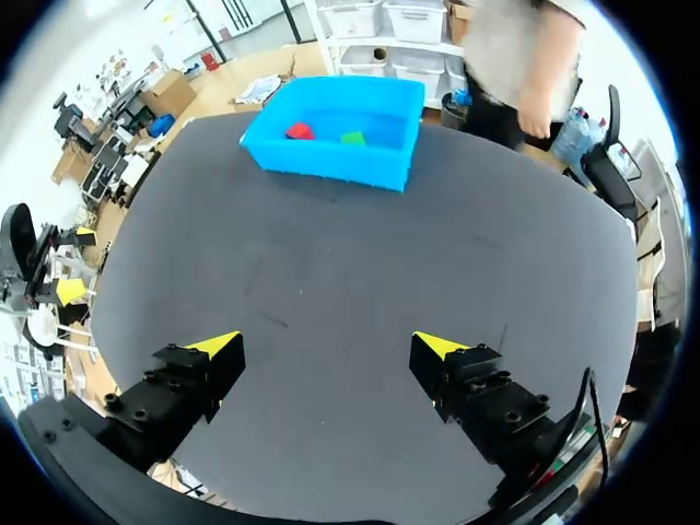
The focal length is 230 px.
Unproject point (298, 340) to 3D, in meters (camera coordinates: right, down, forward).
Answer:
(-0.042, 0.092, 0.235)

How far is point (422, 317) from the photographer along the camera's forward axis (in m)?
0.217

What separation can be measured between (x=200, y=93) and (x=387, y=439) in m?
3.574

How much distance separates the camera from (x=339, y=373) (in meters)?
0.215

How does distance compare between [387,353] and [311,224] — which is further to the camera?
[311,224]

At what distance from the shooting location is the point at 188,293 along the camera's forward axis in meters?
0.287

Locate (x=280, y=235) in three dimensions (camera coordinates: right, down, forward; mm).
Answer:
(-71, -25, 285)

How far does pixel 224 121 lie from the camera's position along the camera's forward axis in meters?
0.430

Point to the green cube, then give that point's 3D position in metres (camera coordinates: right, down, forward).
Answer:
[350, 138], at (0.018, -0.156, 0.281)

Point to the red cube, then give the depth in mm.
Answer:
(299, 131), 304 mm

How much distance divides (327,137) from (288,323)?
0.274 metres

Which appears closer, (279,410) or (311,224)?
(279,410)

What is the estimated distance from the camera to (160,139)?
187.6 cm

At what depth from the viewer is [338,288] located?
0.247m

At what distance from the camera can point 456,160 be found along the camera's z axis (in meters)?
0.270

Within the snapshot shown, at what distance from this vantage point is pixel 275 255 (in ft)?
0.907

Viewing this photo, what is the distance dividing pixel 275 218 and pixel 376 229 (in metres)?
0.133

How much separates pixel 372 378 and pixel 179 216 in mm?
400
